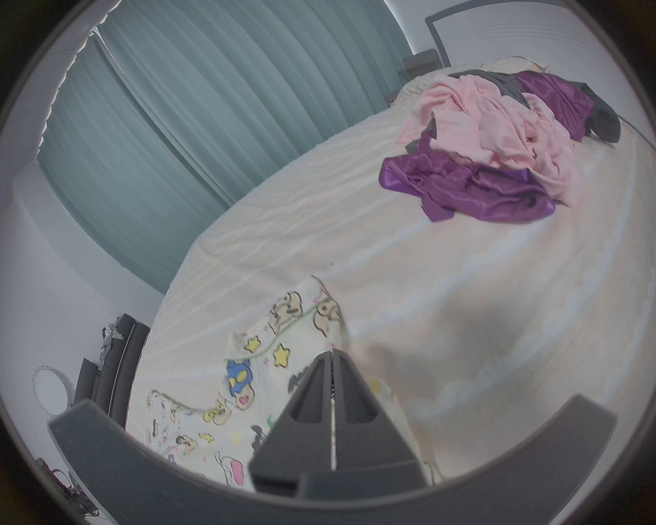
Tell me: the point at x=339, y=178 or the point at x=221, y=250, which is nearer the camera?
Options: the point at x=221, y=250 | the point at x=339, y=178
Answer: the point at x=339, y=178
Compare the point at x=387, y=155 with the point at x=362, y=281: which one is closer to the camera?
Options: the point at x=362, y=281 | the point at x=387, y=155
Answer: the point at x=362, y=281
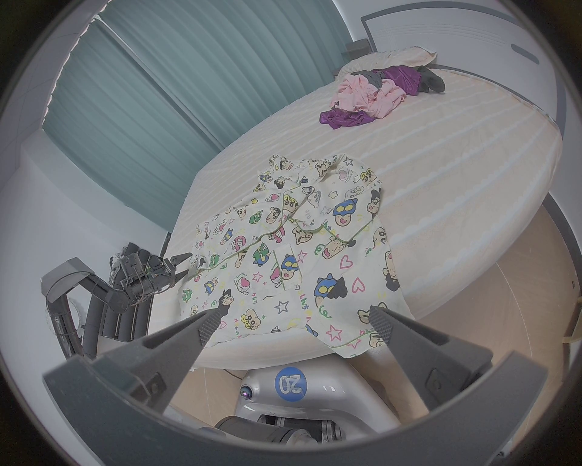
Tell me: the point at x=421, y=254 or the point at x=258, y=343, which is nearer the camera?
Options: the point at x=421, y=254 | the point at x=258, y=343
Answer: the point at x=421, y=254
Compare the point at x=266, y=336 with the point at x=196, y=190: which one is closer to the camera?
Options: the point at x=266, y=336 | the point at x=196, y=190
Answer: the point at x=266, y=336
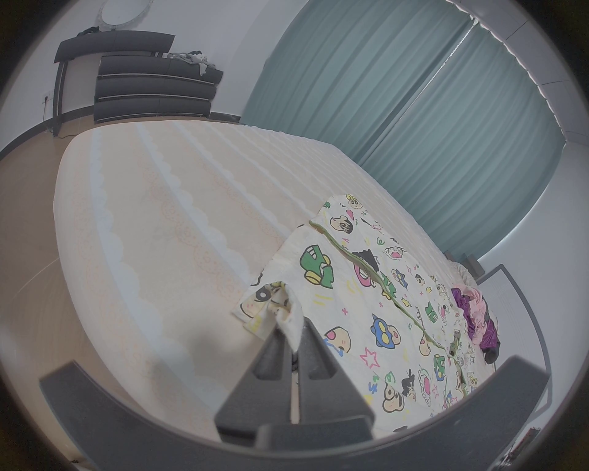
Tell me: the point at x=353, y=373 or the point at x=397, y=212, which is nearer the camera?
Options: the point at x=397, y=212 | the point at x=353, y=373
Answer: the point at x=353, y=373
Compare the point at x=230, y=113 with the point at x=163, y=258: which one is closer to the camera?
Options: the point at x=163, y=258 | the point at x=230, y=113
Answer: the point at x=163, y=258
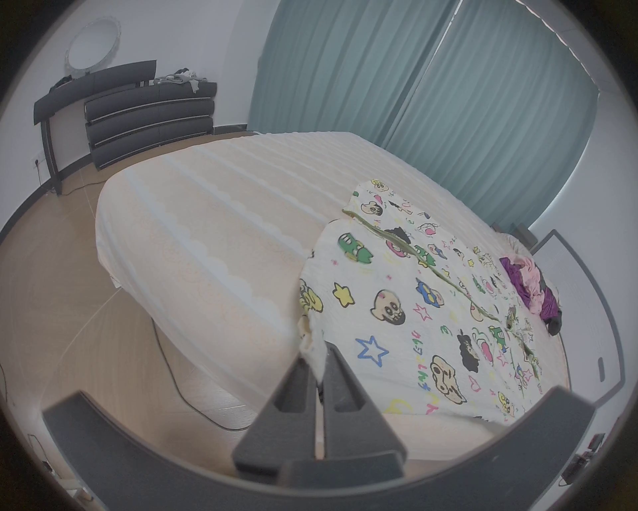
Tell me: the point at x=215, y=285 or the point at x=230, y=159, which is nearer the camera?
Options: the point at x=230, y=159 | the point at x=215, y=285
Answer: the point at x=215, y=285
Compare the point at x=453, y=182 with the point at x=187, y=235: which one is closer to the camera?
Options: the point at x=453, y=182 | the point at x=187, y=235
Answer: the point at x=187, y=235
